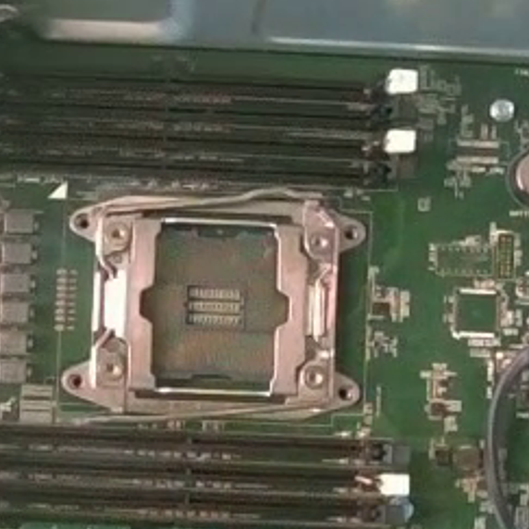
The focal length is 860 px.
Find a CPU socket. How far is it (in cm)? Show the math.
Location: (216, 288)
Endpoints: (94, 300), (336, 307)
Span in the image = √((336 - 94)² + (307 - 300)²) = 242 px
Real span ≈ 8.5 cm
Distance = focal length · real span / span in the image = 860 · 8.5 / 242 = 30.2 cm
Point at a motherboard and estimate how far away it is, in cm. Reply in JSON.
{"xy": [138, 336], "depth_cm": 29.8}
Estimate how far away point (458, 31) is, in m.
0.287
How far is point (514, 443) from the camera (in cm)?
30.4
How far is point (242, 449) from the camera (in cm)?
30.1
